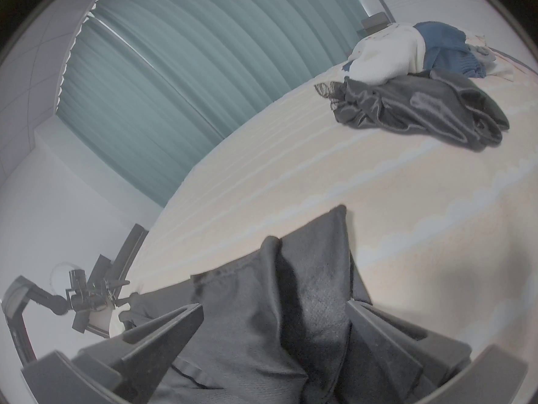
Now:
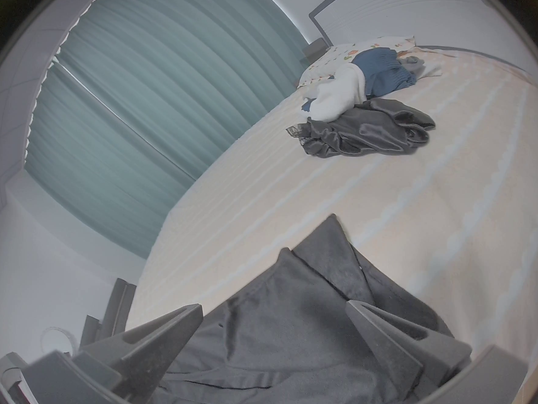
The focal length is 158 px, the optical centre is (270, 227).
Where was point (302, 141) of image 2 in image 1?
[334, 105]
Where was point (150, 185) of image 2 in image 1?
[179, 138]
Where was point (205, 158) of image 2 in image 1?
[239, 118]
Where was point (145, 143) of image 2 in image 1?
[178, 95]
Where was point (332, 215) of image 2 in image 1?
[341, 207]
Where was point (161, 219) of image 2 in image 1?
[186, 173]
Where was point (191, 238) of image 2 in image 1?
[197, 198]
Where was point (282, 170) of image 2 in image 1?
[303, 137]
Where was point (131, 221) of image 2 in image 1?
[156, 170]
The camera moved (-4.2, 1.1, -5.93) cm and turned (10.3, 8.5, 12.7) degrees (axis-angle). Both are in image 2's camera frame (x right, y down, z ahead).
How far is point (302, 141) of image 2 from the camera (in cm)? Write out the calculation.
Same point in image 1: (334, 105)
Lens distortion: too large to triangulate
Depth ≈ 31.6 cm
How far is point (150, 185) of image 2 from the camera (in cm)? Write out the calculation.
Same point in image 1: (179, 138)
Lens distortion: too large to triangulate
Depth ≈ 142.6 cm
